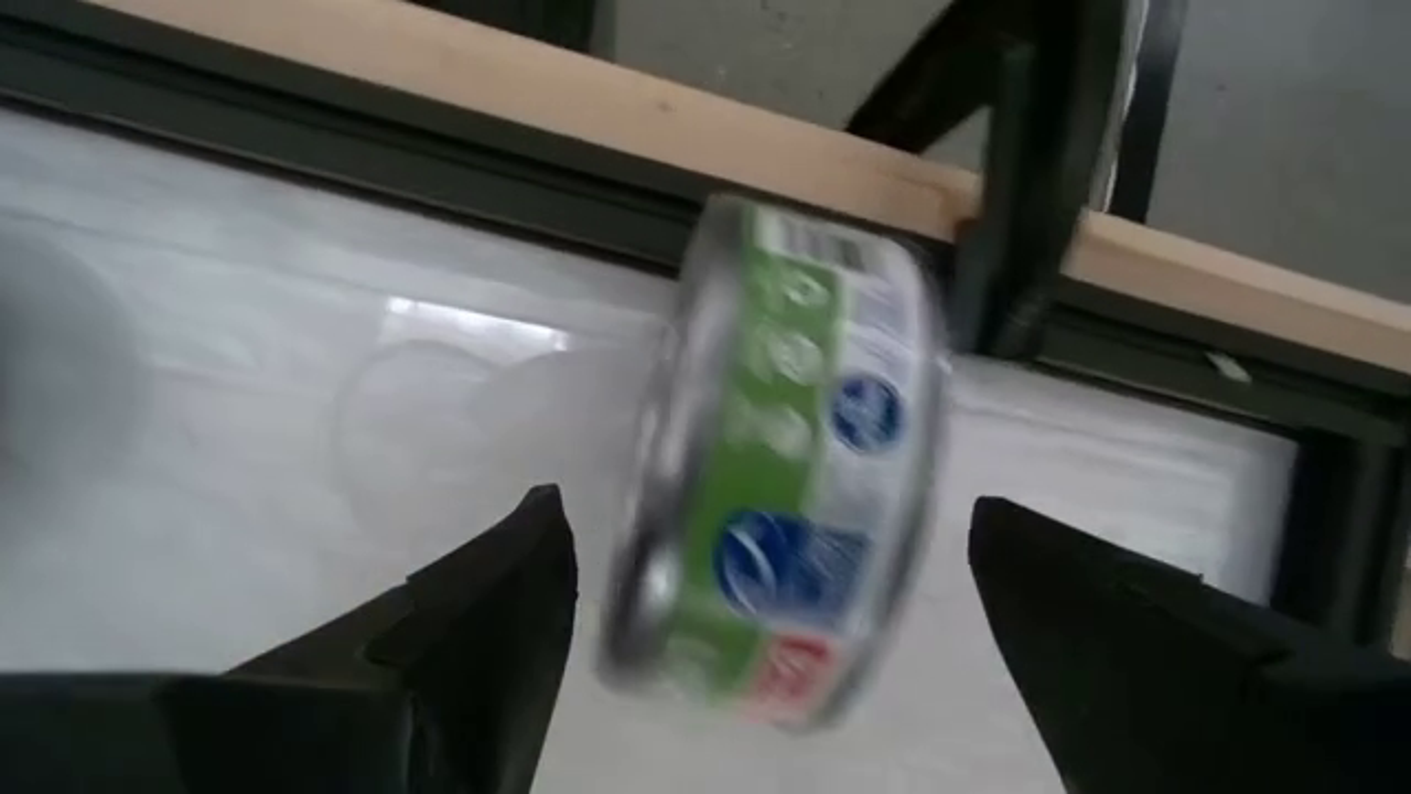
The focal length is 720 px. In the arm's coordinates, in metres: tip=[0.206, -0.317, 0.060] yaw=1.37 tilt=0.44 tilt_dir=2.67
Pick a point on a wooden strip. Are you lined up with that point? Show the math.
Wooden strip: at (660, 111)
Where the gripper would land: (726, 494)
Offset right in the picture: about -0.018 m
Offset up in the picture: about 0.084 m
Picture right, in the arm's axes = (cos(yaw), sin(yaw)) = (cos(1.37), sin(1.37)) = (0.199, 0.980)
Picture up, in the arm's axes = (-sin(yaw), cos(yaw)) = (-0.980, 0.199)
Move = offset right * picture right + offset up * picture up = -0.018 * (0.199, 0.980) + 0.084 * (-0.980, 0.199) = (-0.086, -0.001) m
New position = tip + move = (0.206, -0.317) + (-0.086, -0.001) = (0.120, -0.318) m
Distance to move = sqrt((-0.086)^2 + (-0.001)^2) = 0.086 m
Lined up (within 0.02 m)? 0.086 >= 0.02, so no
